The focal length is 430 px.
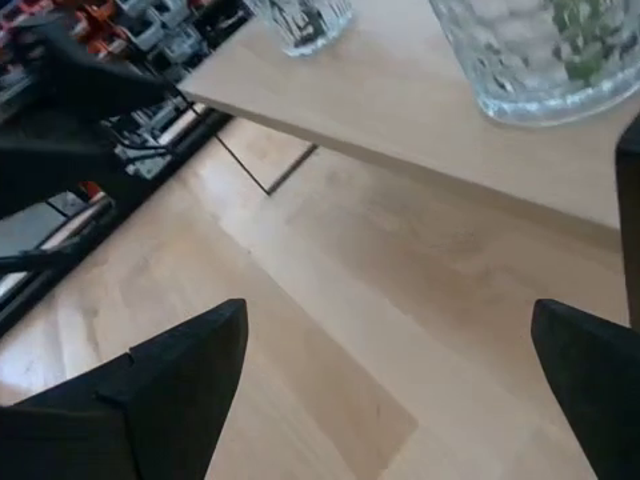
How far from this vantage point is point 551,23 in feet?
0.358

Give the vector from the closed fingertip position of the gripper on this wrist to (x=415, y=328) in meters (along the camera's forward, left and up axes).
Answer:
(0.181, -0.048, -0.041)

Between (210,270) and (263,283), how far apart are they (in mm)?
89

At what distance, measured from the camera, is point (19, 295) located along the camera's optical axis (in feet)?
2.165

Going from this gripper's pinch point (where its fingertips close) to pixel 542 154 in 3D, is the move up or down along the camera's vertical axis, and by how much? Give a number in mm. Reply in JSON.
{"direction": "up", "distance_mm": 46}

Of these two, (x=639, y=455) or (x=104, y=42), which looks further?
(x=104, y=42)

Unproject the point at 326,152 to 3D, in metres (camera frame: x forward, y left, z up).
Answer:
(0.486, -0.008, 0.098)

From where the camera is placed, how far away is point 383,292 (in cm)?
32.3

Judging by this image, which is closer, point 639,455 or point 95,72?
point 639,455

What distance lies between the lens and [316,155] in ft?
1.616

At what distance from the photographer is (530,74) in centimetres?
12.3

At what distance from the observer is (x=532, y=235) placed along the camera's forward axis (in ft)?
0.930

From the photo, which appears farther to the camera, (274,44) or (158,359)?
(274,44)

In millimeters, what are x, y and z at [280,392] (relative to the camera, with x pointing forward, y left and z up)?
(317, 28, -112)

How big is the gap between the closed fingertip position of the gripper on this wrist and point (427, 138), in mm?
85

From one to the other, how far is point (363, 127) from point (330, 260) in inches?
7.65

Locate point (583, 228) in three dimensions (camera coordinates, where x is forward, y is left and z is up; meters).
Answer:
(0.111, -0.071, 0.003)

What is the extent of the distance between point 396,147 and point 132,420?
5.41 inches

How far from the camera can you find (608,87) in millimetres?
122

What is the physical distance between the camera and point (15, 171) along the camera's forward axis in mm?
196

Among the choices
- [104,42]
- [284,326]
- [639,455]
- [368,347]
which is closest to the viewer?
[639,455]

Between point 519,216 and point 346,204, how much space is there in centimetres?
28.4

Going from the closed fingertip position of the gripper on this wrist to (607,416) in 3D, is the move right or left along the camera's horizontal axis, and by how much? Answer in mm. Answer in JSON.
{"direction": "right", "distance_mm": 36}

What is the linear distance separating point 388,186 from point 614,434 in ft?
1.080

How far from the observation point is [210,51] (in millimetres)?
2149

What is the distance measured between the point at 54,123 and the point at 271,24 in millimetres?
148

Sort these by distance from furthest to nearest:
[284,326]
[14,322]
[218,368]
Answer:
[14,322]
[284,326]
[218,368]
